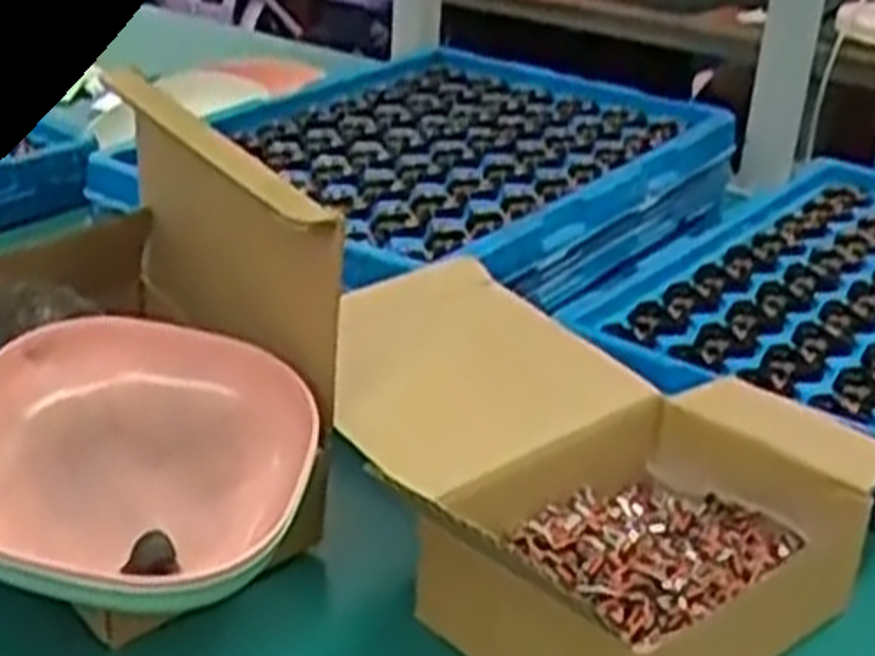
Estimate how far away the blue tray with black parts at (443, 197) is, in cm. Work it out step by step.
Endpoints: (213, 123), (725, 185)
True span ≈ 35.1 cm
Span in pixels = sqrt((725 - 213)^2 + (185 - 123)^2) = 516 px
Focal length ≈ 1310 px
Depth = focal length * true span / span in pixels = 1310 * 35.1 / 516 = 89.1 cm
